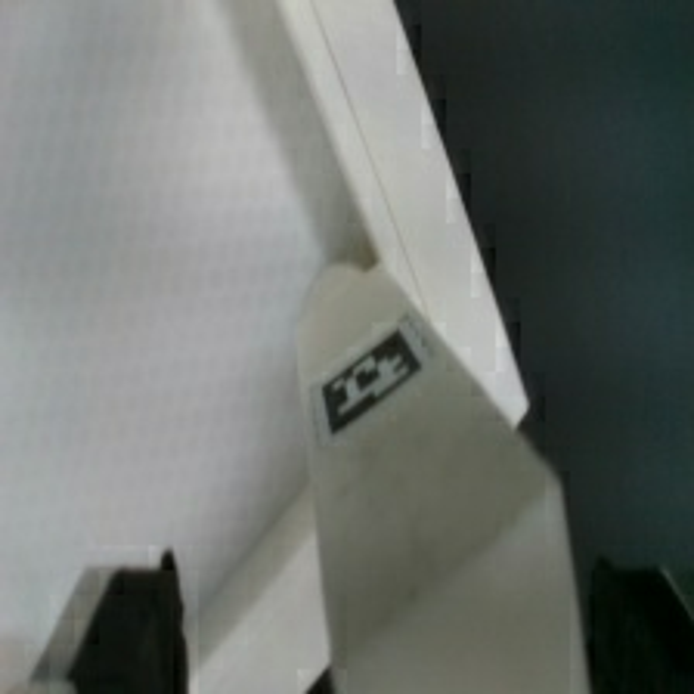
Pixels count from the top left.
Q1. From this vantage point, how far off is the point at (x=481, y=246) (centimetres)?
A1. Looks like 19.3 cm.

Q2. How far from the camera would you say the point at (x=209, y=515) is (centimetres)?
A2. I'd say 18.7 cm.

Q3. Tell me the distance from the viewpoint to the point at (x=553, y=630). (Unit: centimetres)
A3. It's about 6.1 cm away.

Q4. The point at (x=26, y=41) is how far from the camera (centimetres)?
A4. The point at (x=26, y=41) sits about 15.8 cm away.

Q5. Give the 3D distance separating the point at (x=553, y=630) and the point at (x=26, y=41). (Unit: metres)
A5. Around 0.179 m.

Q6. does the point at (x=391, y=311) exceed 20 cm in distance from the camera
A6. No

